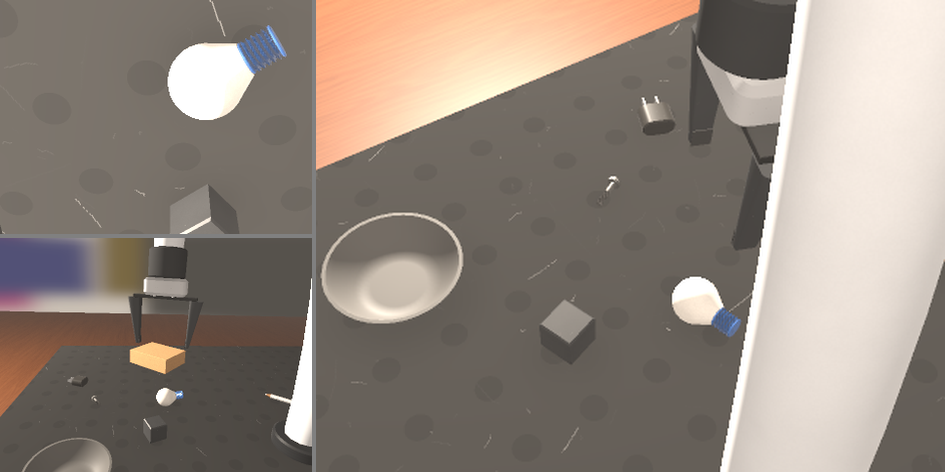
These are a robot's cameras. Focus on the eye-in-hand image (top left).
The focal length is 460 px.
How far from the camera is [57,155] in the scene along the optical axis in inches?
10.79

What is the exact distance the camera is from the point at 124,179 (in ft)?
0.929

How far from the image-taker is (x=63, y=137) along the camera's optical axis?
0.266 metres

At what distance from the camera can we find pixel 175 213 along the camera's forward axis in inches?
11.15

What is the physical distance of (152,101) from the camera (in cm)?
25.0

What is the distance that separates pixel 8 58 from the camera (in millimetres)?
238

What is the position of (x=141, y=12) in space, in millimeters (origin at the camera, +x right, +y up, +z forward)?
(-7, 51, 222)

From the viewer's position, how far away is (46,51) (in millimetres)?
235

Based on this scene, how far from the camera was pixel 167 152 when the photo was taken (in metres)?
0.270

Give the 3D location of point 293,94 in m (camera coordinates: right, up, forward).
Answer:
(0.074, 0.012, 0.244)

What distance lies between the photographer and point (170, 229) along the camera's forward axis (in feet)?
0.902

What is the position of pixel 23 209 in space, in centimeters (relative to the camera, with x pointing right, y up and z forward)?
(-8.6, -6.0, 30.0)
